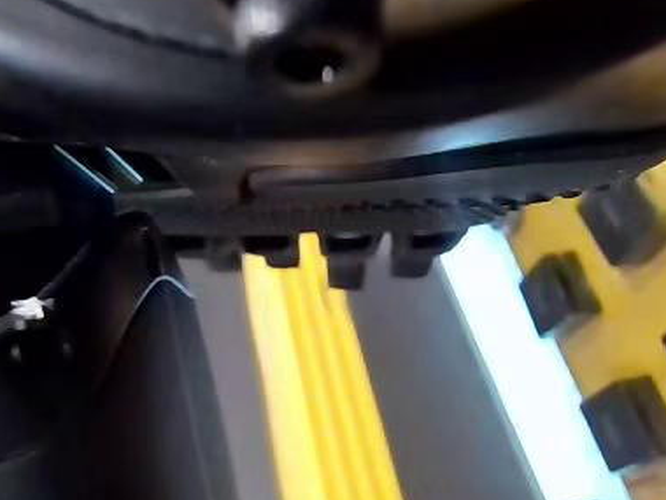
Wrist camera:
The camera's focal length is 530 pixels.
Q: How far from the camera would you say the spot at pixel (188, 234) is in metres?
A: Looking through the camera, the spot at pixel (188, 234) is about 0.086 meters away.
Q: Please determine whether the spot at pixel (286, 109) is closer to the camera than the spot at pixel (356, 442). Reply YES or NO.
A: YES
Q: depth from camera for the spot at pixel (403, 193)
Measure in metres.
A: The spot at pixel (403, 193) appears at a camera distance of 0.073 meters.
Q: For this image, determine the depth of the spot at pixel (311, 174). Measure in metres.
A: The distance from the camera to the spot at pixel (311, 174) is 0.066 meters.
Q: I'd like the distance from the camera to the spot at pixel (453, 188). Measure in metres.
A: The spot at pixel (453, 188) is at a depth of 0.072 meters.
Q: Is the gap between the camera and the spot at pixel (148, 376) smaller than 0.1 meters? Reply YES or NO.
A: YES
